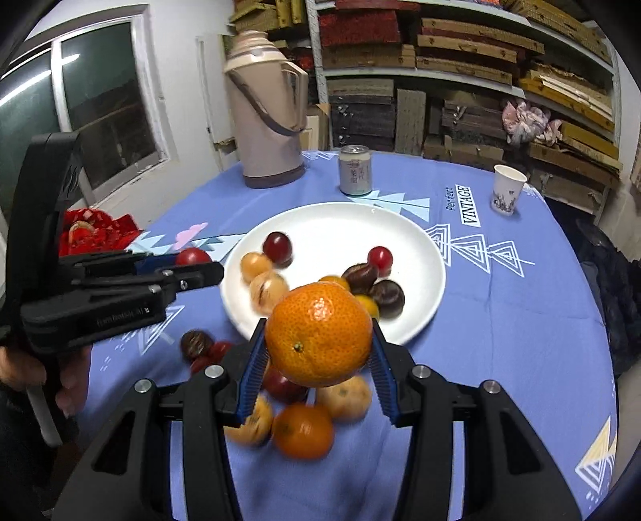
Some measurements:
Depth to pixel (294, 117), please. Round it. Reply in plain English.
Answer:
The distance between the lens and pixel (294, 117) is 19 in.
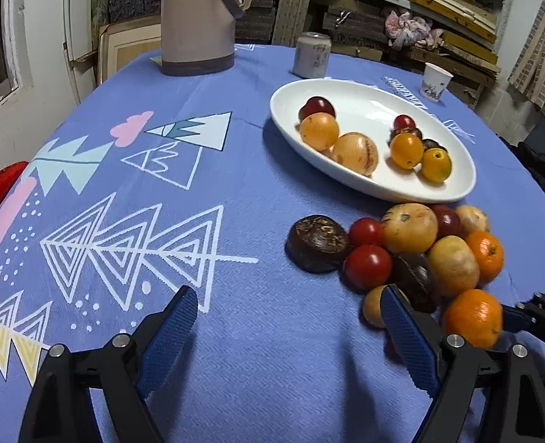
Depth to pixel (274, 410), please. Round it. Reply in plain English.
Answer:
The distance between the lens and pixel (274, 410) is 4 in.
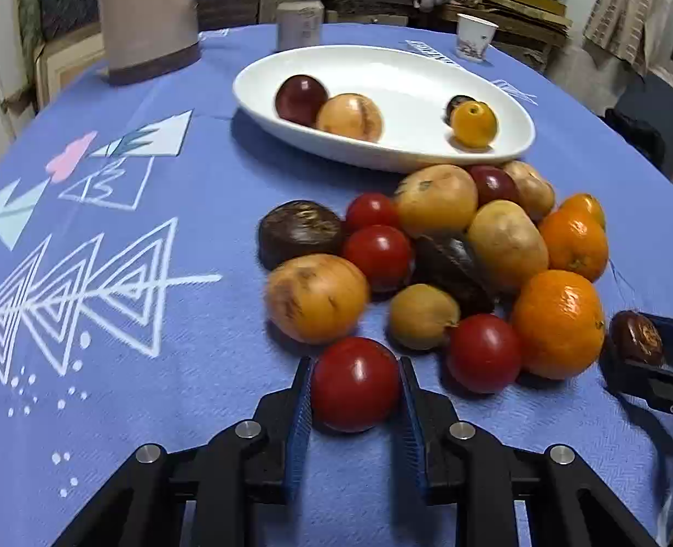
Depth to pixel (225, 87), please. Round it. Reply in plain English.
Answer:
The distance between the lens and pixel (225, 87) is 13 in.
